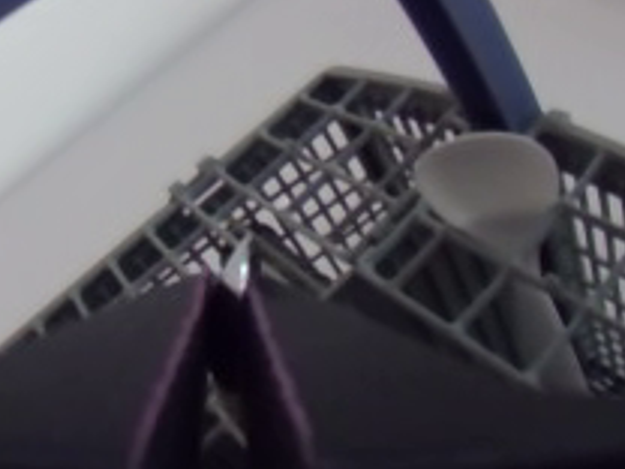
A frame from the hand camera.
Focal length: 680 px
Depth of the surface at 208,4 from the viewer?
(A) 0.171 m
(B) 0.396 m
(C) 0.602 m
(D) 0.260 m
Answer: C
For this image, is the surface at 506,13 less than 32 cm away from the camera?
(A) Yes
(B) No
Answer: B
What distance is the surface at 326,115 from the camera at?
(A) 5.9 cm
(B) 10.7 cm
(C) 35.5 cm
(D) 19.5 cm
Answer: D
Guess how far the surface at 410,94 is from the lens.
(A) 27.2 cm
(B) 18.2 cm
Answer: B
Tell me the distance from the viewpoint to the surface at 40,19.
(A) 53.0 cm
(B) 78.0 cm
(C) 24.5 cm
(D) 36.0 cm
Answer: A
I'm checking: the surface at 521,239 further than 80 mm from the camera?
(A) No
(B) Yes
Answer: B
